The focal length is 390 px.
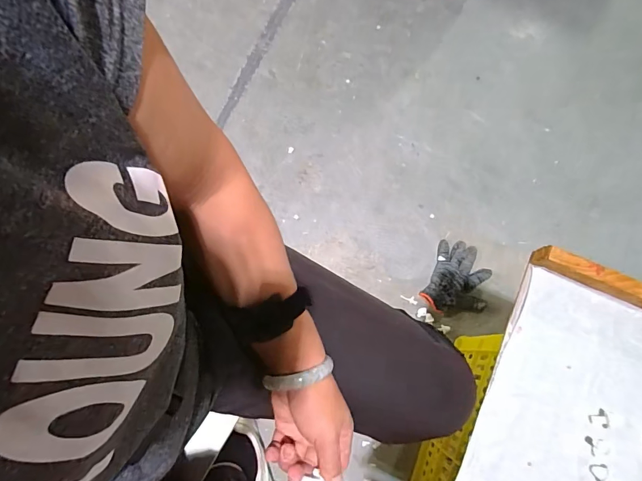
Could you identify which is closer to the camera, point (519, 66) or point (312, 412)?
point (312, 412)

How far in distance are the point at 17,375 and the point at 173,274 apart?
0.080m

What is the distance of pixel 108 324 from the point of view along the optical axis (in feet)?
0.606

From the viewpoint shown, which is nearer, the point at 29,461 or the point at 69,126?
the point at 69,126

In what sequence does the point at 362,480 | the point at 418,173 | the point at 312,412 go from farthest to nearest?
the point at 418,173 > the point at 362,480 > the point at 312,412

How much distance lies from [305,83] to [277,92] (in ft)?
0.264

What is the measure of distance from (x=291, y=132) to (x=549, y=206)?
2.211 ft

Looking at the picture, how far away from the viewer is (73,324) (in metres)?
0.174

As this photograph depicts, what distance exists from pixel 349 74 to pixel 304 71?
12.3 centimetres

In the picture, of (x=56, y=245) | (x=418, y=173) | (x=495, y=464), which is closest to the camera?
(x=56, y=245)

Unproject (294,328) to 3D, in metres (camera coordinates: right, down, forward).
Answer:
(-0.026, 0.084, 0.375)

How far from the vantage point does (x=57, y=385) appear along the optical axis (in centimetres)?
17.9

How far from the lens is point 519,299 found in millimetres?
506

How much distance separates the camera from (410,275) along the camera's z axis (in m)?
0.926

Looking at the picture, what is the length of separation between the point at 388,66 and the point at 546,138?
0.456m

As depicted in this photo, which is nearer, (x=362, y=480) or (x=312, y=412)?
(x=312, y=412)

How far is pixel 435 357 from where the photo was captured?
43.9 cm

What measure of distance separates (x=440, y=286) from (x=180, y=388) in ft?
2.358

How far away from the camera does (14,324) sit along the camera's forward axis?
0.158 metres

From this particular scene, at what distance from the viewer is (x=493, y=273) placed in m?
0.922

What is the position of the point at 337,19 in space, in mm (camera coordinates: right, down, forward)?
(48, -625, 1103)

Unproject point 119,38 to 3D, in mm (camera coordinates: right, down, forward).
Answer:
(-89, -89, 173)

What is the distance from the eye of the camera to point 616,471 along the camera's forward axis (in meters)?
0.450
